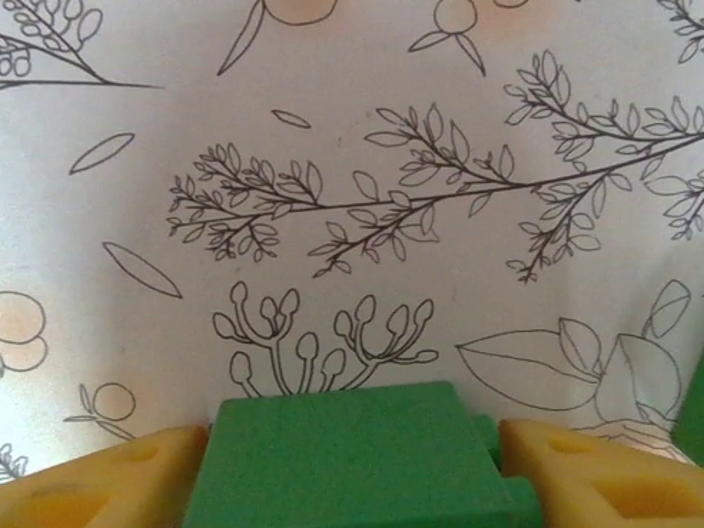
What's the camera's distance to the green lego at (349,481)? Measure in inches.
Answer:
2.8 inches
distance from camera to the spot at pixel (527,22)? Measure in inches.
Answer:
3.2 inches
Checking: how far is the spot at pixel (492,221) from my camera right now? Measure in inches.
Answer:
3.5 inches
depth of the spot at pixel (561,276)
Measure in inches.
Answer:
3.6 inches
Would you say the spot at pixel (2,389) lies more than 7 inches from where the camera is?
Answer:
no
